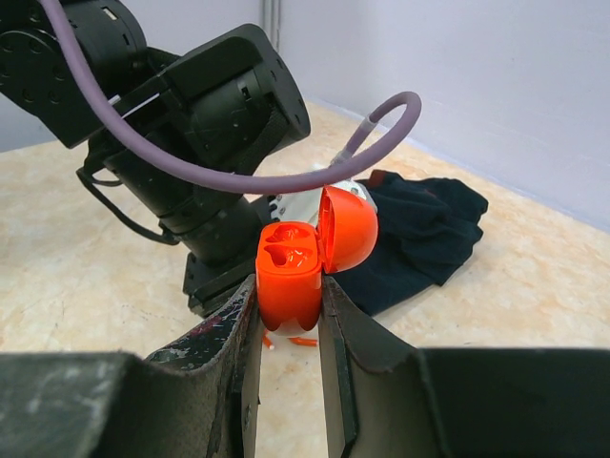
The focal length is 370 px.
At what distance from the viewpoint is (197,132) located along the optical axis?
0.683 feet

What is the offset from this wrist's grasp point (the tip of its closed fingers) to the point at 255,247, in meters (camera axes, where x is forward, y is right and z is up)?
(0.121, -0.032, 0.009)

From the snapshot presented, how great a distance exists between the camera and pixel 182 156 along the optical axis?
0.225 meters

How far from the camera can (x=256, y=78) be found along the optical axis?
19.6cm

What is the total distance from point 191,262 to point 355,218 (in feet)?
0.725

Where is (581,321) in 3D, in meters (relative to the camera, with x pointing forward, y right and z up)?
(0.404, 0.304, -0.097)

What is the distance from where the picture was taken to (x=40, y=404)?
3.1 centimetres

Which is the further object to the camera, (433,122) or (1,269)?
(433,122)

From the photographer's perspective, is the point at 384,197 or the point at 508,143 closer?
the point at 384,197

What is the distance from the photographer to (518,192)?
0.613m

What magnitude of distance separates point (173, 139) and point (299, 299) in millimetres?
152

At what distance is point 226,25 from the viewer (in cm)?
81.9

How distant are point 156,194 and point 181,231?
3.3 cm

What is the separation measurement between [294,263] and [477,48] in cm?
62.7

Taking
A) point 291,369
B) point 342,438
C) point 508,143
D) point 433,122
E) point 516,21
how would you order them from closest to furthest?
point 342,438 → point 291,369 → point 516,21 → point 508,143 → point 433,122

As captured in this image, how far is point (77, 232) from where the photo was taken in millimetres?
455

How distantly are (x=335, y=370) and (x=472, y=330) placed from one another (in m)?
0.348

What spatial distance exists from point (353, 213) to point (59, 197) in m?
0.534

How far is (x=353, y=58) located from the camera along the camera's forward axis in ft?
2.531

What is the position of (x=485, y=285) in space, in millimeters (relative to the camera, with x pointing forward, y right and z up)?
(437, 212, -63)

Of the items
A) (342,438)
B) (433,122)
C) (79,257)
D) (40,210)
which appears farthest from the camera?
(433,122)

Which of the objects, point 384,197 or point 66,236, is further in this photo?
point 66,236

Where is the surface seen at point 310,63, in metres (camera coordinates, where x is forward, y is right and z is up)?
(0.861, 0.012, 0.390)

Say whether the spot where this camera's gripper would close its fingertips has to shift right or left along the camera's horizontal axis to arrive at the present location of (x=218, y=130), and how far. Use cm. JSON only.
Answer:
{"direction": "left", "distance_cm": 4.4}

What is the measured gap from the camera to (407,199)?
0.427 meters

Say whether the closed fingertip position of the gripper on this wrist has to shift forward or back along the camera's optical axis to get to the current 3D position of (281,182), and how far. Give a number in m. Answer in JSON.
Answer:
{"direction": "back", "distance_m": 0.019}

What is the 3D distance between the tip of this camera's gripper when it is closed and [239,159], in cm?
10.1
